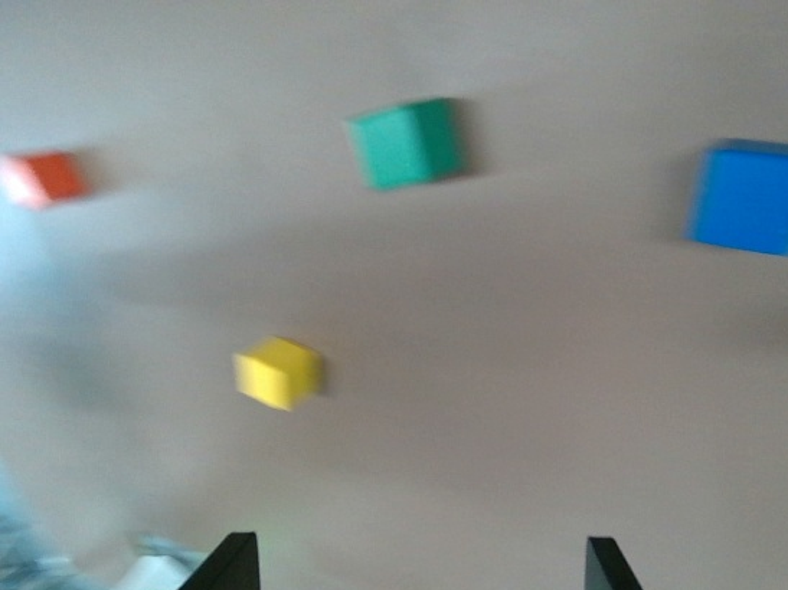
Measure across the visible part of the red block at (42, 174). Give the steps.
Actual size: about 5.8 cm
Edges: (40, 152), (46, 205)
Size in pixels = sqrt((46 - 40)^2 + (205 - 152)^2) = 53 px
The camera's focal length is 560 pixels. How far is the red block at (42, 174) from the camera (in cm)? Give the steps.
Distance from the camera = focal length * actual size / size in pixels = 560 * 5.8 / 53 = 61.3 cm
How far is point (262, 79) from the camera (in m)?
0.453
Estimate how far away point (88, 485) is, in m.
1.099
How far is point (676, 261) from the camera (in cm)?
35.9
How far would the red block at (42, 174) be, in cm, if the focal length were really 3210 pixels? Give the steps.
Distance from the camera = focal length * actual size / size in pixels = 3210 * 5.8 / 53 = 351.3 cm
